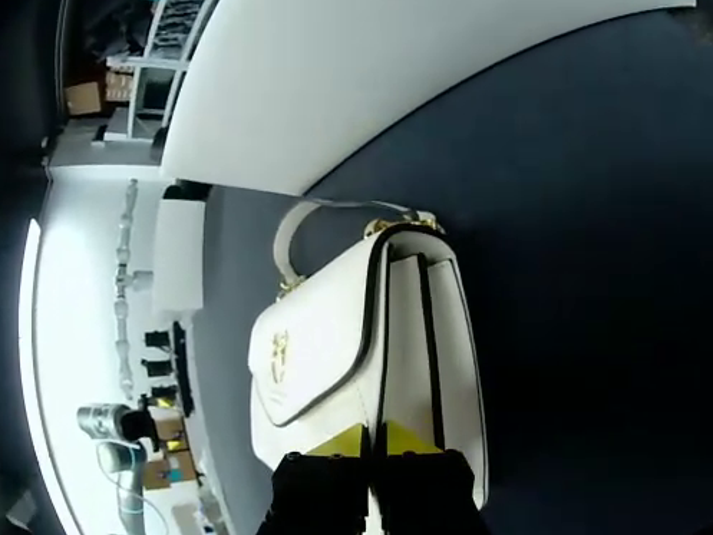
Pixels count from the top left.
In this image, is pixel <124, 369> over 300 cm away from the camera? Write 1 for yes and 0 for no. 0
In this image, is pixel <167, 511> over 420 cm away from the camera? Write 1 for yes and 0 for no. 0
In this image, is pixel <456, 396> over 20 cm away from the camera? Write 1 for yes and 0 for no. 0
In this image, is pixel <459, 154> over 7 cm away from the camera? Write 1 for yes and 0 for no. 1
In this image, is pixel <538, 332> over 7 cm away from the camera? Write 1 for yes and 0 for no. 1
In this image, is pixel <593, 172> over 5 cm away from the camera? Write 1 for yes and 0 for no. 1
